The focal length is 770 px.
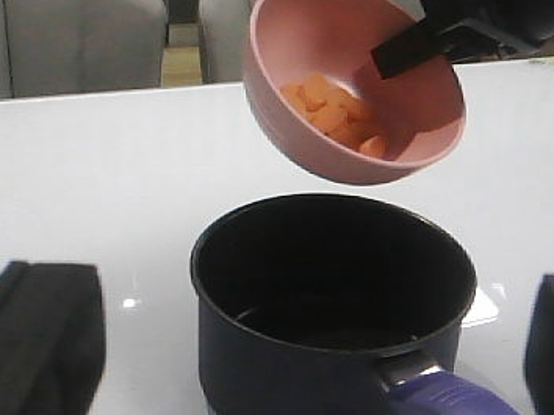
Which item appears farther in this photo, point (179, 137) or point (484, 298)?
point (179, 137)

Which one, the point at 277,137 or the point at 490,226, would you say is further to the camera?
the point at 490,226

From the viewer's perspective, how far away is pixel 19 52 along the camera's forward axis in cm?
132.8

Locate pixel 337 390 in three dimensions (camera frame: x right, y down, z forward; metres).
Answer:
(0.031, 0.093, 0.401)

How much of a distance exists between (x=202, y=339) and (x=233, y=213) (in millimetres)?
89

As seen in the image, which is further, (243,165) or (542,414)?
(243,165)

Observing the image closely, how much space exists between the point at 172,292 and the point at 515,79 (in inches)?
25.93

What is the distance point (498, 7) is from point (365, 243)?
0.637 feet

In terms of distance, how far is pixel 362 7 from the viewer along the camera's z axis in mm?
440

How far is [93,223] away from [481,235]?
0.334 m

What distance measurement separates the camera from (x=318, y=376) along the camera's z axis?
1.301 ft

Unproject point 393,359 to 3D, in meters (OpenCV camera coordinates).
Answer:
(0.059, 0.076, 0.393)

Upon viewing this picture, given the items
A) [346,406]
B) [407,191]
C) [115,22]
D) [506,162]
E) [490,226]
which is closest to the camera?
[346,406]

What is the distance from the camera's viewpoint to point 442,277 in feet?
1.588

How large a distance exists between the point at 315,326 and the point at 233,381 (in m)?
0.118

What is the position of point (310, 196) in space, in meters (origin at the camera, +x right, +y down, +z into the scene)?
(0.023, -0.007, 0.522)

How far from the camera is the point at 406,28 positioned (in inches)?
17.20

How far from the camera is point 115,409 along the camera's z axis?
0.474m

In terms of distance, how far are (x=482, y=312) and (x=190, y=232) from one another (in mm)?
247

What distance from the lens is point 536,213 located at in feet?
2.313

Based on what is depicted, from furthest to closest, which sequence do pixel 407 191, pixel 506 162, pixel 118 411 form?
pixel 506 162 → pixel 407 191 → pixel 118 411

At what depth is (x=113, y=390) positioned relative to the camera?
0.486 m

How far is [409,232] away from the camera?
1.645 ft
